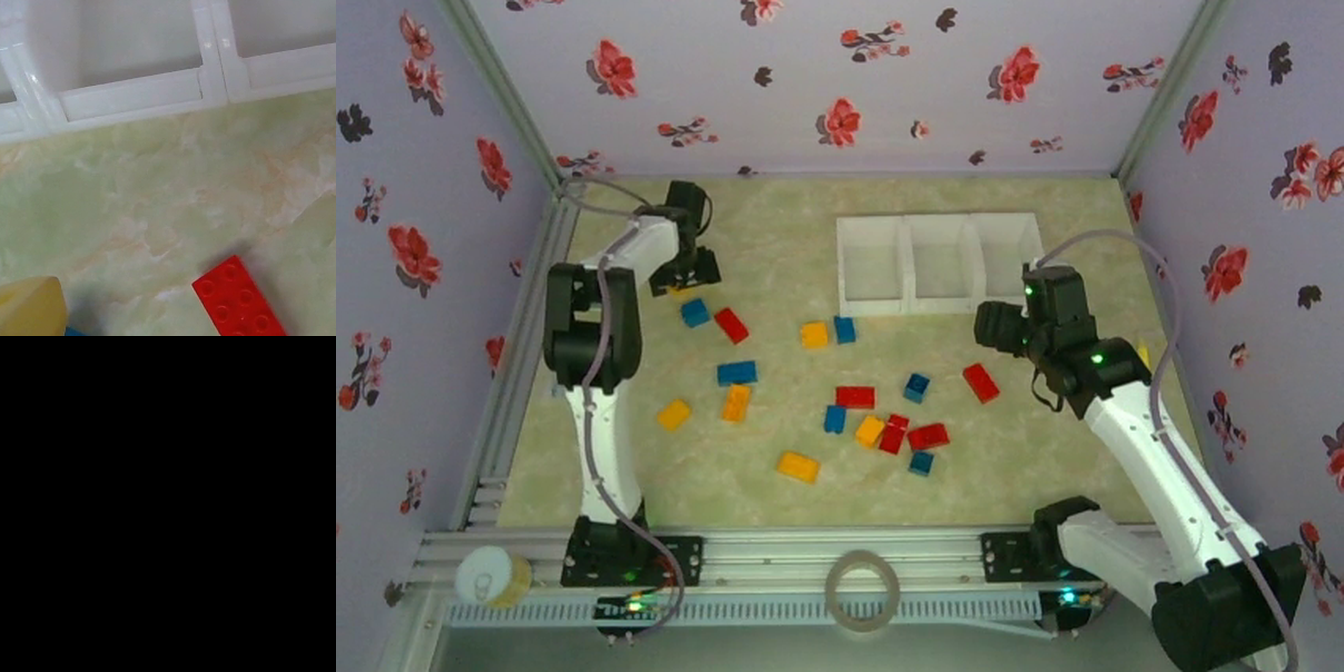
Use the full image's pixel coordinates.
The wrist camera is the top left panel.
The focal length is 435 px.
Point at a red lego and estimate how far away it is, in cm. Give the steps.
Location: (244, 317)
Edges: (221, 334), (269, 304)
Size in the image = √((269 − 221)² + (334 − 304)²) = 57 px
Real size ≈ 3.2 cm
Distance = focal length × real size / size in the image = 435 × 3.2 / 57 = 24.4 cm
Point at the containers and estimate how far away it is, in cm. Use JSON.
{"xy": [211, 67], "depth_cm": 26.5}
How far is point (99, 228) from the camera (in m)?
0.293
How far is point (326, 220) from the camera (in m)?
0.275
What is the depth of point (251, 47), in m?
0.320
